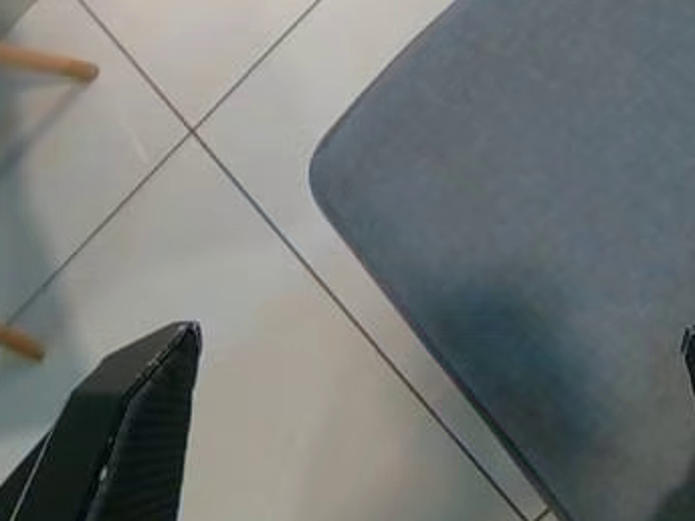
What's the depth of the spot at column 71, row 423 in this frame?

That's 0.08 meters.

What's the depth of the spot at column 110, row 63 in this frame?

That's 1.08 meters.

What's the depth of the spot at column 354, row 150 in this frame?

That's 0.46 meters.

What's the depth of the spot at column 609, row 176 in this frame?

That's 0.38 meters.

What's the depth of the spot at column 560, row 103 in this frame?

That's 0.40 meters.

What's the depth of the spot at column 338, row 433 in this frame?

That's 0.81 meters.

